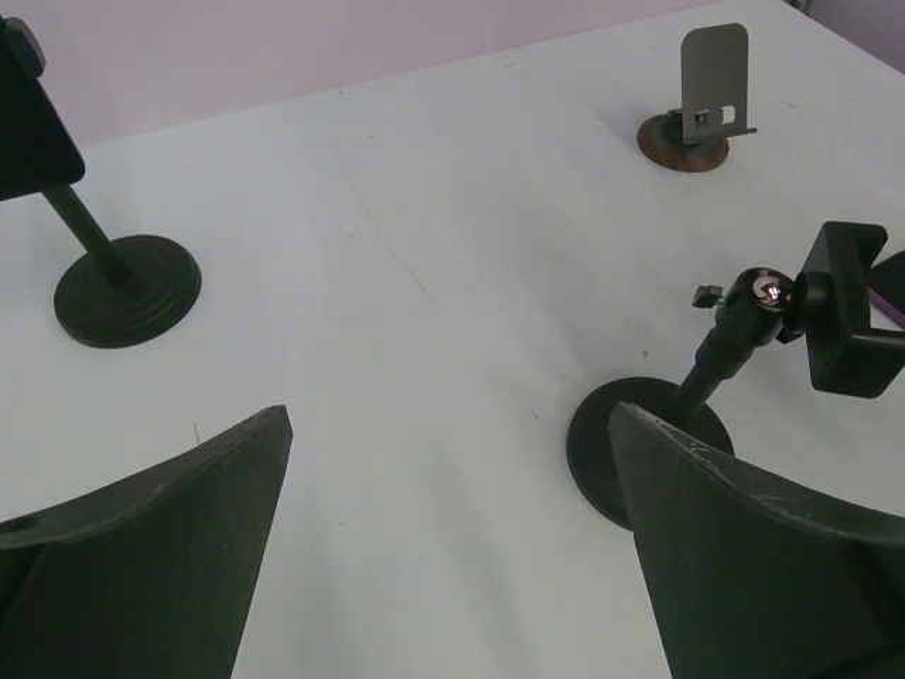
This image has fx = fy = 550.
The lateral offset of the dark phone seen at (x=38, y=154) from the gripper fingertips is 25.0 centimetres left.
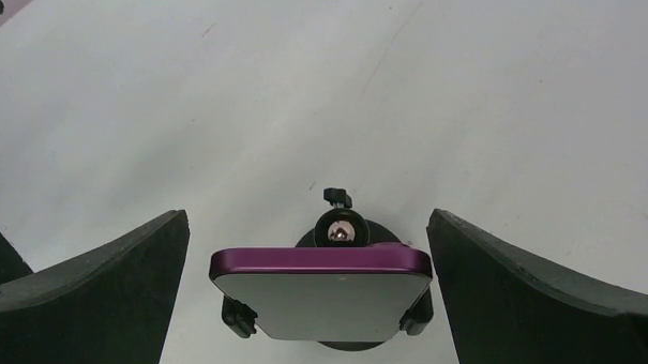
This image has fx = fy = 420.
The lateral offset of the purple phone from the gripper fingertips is 0.6 centimetres right.
